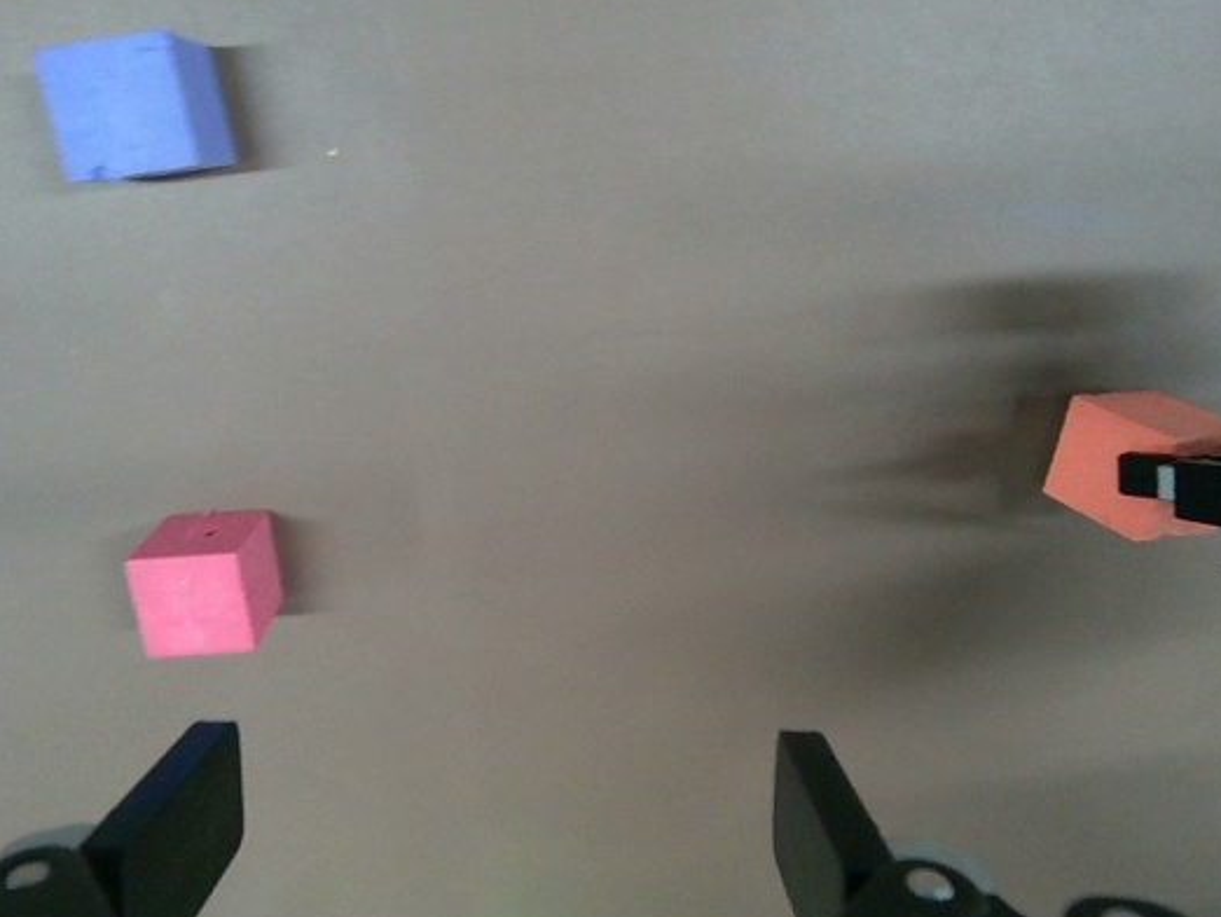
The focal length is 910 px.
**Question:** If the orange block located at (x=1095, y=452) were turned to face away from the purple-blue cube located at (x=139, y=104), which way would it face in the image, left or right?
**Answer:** right

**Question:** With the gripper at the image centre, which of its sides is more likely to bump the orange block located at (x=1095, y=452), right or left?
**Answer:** right

